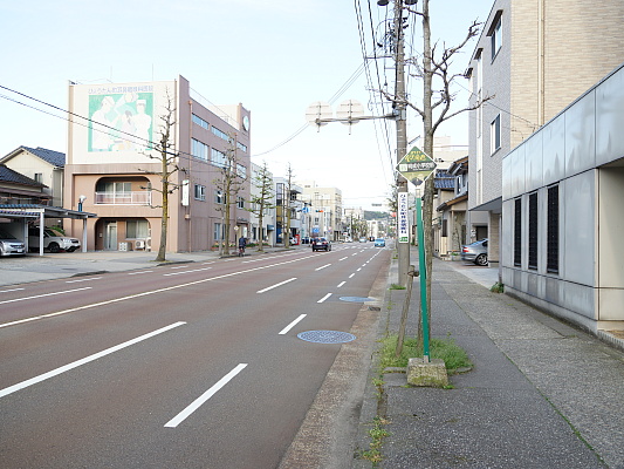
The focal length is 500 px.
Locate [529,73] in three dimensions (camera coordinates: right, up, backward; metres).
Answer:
(7.93, 5.86, -17.92)

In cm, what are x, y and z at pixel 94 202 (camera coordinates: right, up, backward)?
(-1849, 273, -4283)

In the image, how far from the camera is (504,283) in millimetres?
15226

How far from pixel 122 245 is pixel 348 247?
37316 millimetres

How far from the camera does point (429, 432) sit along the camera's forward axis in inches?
175

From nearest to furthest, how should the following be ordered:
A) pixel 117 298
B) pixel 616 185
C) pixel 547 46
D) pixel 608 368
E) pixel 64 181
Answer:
pixel 608 368 → pixel 616 185 → pixel 117 298 → pixel 547 46 → pixel 64 181

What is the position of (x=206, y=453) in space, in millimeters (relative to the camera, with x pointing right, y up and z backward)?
(-882, -1831, -4197)

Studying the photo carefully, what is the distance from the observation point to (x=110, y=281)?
1809cm

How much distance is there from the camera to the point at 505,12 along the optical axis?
1882cm

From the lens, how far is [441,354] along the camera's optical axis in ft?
22.1

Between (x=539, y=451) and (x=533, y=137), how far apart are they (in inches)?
380

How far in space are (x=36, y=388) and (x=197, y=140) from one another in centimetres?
4133

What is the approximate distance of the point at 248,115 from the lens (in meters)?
61.3

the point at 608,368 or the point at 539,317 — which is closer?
the point at 608,368

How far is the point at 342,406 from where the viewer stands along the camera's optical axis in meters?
5.54

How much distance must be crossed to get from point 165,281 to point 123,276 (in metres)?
3.88

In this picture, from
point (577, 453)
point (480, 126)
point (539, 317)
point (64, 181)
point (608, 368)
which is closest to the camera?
point (577, 453)

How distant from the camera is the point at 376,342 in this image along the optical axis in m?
8.44

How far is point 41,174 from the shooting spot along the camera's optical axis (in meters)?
49.7

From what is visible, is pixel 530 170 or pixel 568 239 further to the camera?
pixel 530 170

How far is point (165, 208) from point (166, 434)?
29303mm

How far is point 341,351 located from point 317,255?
3719cm

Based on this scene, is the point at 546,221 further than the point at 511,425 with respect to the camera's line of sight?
Yes
